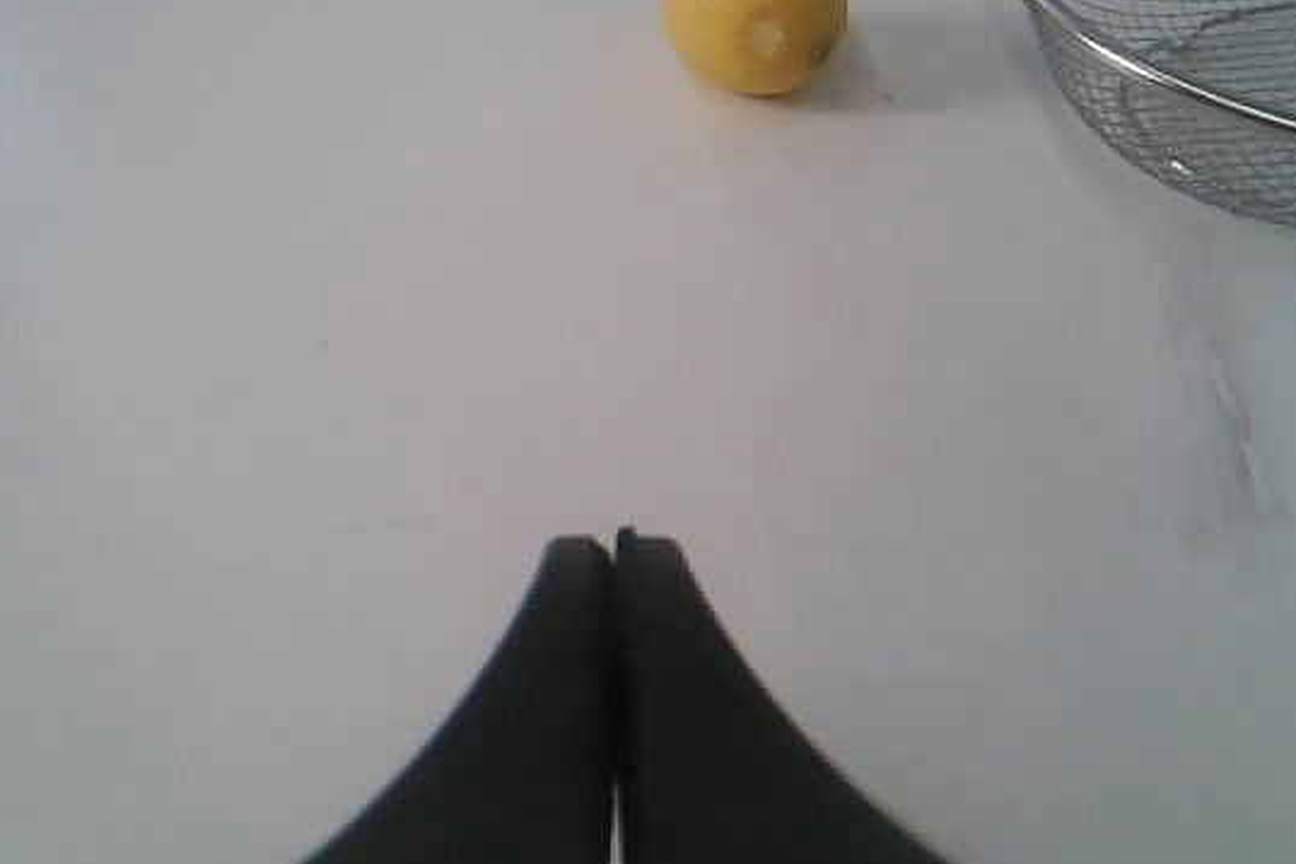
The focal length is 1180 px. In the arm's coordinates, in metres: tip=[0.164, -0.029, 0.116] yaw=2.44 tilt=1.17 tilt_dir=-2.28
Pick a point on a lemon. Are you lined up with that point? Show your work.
Lemon: at (756, 3)
Where the gripper would land if it went straight down: below the picture
Error right in the picture ≈ 0.049 m
Error up in the picture ≈ 0.261 m
Picture right, in the arm's axes = (cos(yaw), sin(yaw)) = (cos(2.44), sin(2.44)) = (-0.764, 0.645)
Picture up, in the arm's axes = (-sin(yaw), cos(yaw)) = (-0.645, -0.764)
Move = error right · picture right + error up · picture up = 0.049 · (-0.764, 0.645) + 0.261 · (-0.645, -0.764) = (-0.206, -0.168) m
New position = tip + move = (0.164, -0.029) + (-0.206, -0.168) = (-0.042, -0.197) m
Distance to move = √((-0.206)² + (-0.168)²) = 0.266 m
Lined up (within 0.02 m)? 0.266 ≥ 0.02, so no
